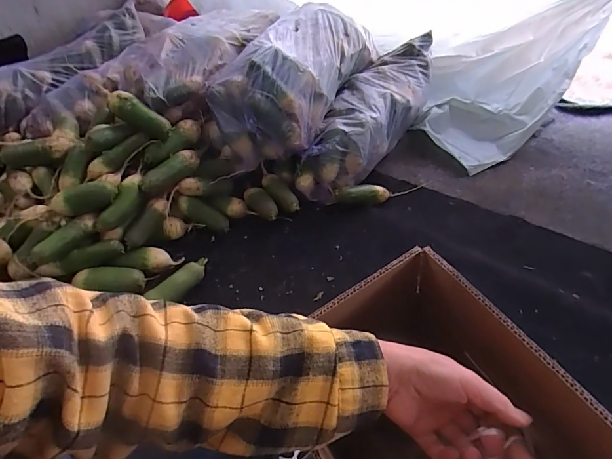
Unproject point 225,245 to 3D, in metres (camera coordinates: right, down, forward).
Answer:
(-0.225, 0.045, 1.071)

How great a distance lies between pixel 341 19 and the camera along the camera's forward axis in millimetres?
1231

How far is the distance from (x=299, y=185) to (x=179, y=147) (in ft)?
1.156

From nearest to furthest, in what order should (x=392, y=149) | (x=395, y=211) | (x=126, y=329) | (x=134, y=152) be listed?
1. (x=126, y=329)
2. (x=134, y=152)
3. (x=395, y=211)
4. (x=392, y=149)

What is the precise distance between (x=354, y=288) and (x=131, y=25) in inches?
69.25

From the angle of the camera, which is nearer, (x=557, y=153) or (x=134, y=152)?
(x=134, y=152)

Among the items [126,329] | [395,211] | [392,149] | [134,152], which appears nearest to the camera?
[126,329]

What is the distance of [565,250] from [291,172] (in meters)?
0.769

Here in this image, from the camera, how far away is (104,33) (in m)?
1.609

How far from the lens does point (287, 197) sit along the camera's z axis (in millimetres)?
1081

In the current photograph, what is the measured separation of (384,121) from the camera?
115.2cm

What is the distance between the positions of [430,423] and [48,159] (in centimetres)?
115.1

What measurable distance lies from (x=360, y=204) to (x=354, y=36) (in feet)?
1.828

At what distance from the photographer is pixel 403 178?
1218 mm

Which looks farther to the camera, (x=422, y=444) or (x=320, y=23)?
(x=320, y=23)

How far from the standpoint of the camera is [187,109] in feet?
3.644

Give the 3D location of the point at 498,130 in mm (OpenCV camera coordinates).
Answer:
(645, -329, 1277)

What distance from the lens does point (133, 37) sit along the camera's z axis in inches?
63.48

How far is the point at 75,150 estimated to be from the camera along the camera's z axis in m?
1.046

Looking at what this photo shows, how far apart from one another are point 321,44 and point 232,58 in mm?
265

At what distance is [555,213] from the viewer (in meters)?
1.107

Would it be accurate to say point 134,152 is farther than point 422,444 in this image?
Yes

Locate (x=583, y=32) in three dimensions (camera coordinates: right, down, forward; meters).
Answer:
(0.966, -0.686, 1.332)
